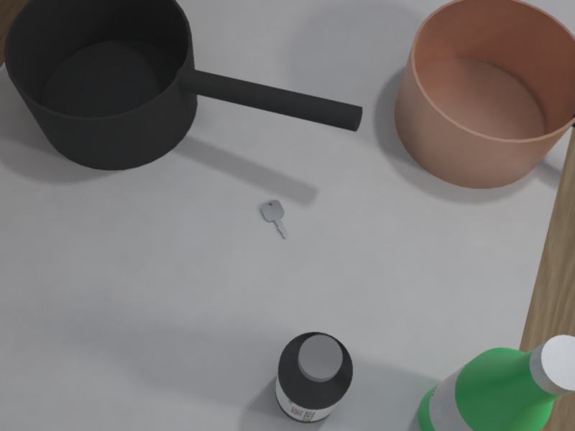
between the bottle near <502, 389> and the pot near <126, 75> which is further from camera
The pot

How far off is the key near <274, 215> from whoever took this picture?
0.632 m

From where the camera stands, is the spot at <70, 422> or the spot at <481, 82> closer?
The spot at <70, 422>

